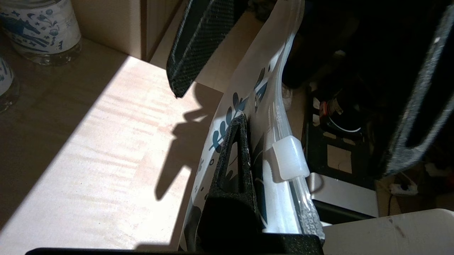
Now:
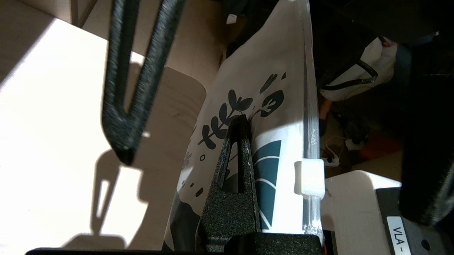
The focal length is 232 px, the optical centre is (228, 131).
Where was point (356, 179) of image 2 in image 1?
[438, 219]
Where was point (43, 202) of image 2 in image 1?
[110, 216]
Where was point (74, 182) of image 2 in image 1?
[136, 200]
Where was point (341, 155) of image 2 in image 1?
[419, 182]
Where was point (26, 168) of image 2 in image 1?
[99, 185]
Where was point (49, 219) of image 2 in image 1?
[114, 232]
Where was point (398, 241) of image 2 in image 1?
out of view
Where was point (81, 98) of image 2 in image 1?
[145, 123]
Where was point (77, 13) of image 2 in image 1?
[146, 48]
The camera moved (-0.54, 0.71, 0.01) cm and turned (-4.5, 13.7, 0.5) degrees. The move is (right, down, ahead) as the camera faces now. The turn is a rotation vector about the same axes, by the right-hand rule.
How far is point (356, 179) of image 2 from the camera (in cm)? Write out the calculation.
Same point in image 1: (438, 219)
Lens distortion: small
Without the rotation = (438, 219) rotated by (4.5, -13.7, -0.5) degrees = (351, 186)
Disparity in y = 186 - 179 = 7 px, too small to triangulate
Depth by eye ≈ 23.4 cm
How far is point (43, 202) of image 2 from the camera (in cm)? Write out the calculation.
Same point in image 1: (110, 216)
Lens distortion: small
Without the rotation = (110, 216) rotated by (4.5, -13.7, -0.5) degrees = (35, 210)
Disparity in x = 35 - 43 = -8 px, too small to triangulate
Depth by eye ≈ 19.4 cm
